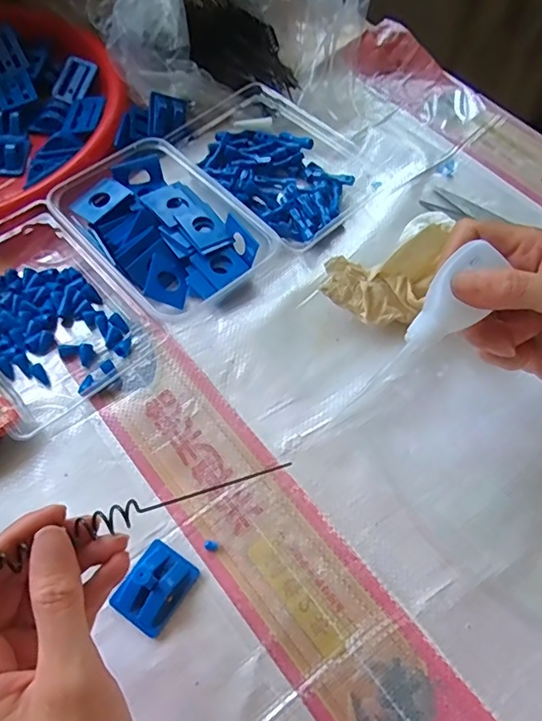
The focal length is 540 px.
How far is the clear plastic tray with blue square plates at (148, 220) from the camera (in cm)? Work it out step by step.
Edge pixels: (98, 163), (230, 295)
True span ≈ 14.8 cm
Span in pixels = √((230 - 98)² + (295 - 163)²) = 187 px
Depth = focal length × true span / span in pixels = 540 × 14.8 / 187 = 42.7 cm
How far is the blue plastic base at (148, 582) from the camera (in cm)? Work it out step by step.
Edge pixels: (181, 555), (130, 623)
True span ≈ 4.9 cm
Span in pixels = √((181 - 130)² + (623 - 555)²) = 85 px
Depth = focal length × true span / span in pixels = 540 × 4.9 / 85 = 31.1 cm
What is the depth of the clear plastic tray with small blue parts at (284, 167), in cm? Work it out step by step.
Edge pixels: (211, 107), (341, 224)
True span ≈ 15.3 cm
Span in pixels = √((341 - 211)² + (224 - 107)²) = 175 px
Depth = focal length × true span / span in pixels = 540 × 15.3 / 175 = 47.2 cm
